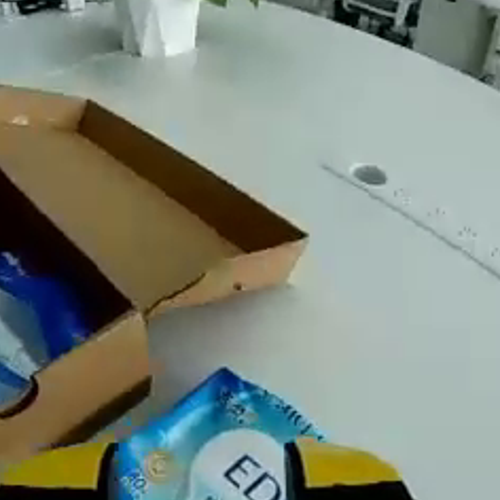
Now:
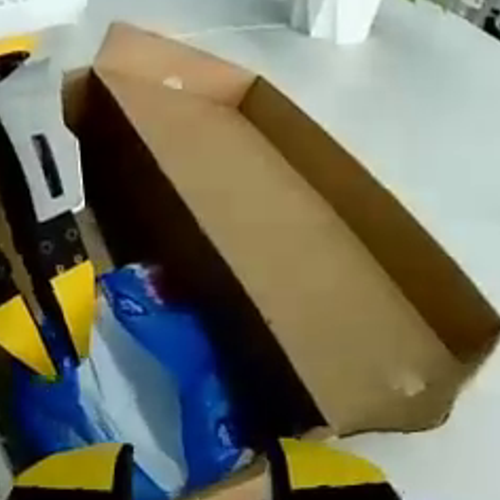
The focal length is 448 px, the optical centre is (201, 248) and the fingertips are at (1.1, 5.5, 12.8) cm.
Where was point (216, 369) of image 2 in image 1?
[71, 308]
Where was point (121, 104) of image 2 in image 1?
out of view
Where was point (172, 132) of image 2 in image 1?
[19, 153]
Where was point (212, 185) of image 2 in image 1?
[49, 184]
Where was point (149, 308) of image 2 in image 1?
[17, 278]
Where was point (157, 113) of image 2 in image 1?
[8, 143]
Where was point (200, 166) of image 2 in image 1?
[43, 173]
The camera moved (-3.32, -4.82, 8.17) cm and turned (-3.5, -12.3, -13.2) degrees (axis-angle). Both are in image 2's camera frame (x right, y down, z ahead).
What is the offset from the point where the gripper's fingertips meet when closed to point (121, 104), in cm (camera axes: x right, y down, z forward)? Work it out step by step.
Same point in image 1: out of view, so can't triangulate
Estimated depth ~ 27.1 cm
Right of the camera ~ -5.1 cm
Down from the camera ~ -9.2 cm
From the fingertips = (right, down, depth) - fingertips = (-5.1, -9.2, 27.1) - (1.1, 5.5, 12.8) = (-6.2, -14.7, 14.3) cm
Between the fingers? no
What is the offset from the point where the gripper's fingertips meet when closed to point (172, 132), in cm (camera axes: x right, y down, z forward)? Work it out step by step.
Same point in image 1: (19, 153)
Lens distortion: too large to triangulate
Estimated depth ~ 27.4 cm
Right of the camera ~ -1.8 cm
Down from the camera ~ -7.3 cm
From the fingertips = (right, down, depth) - fingertips = (-1.8, -7.3, 27.4) - (1.1, 5.5, 12.8) = (-2.9, -12.8, 14.6) cm
Between the fingers? no
